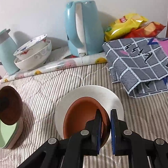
[INFO] measured depth of the point at (133,72): 7.9 in
[INFO] depth at the point at (31,49): 13.9 in
[INFO] distance from camera to the terracotta-coloured round saucer at (80,119): 5.0 in
[INFO] the point at (88,52) depth value: 13.9 in
[INFO] straight-line distance the terracotta-coloured round saucer at (80,119) to the white round plate at (111,99): 3.2 in
[INFO] the white round plate at (111,99) depth estimate: 7.3 in
[INFO] line length the point at (133,72) to the point at (56,15): 16.8 in
[INFO] depth at the point at (115,68): 9.6 in
